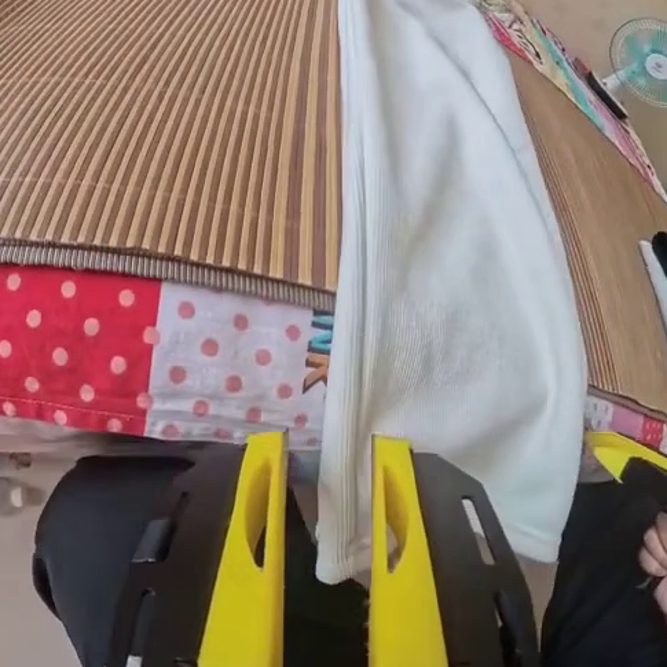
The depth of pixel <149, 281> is 19 centimeters.
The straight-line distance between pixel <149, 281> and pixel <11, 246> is 8 centimeters.
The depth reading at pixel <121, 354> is 18 centimeters.
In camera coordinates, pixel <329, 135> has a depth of 29 centimeters.
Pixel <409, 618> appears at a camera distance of 6 centimeters.
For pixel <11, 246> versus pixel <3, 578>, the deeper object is pixel <3, 578>.
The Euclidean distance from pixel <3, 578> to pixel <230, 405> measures 75 centimeters.
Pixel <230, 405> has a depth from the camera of 20 centimeters.
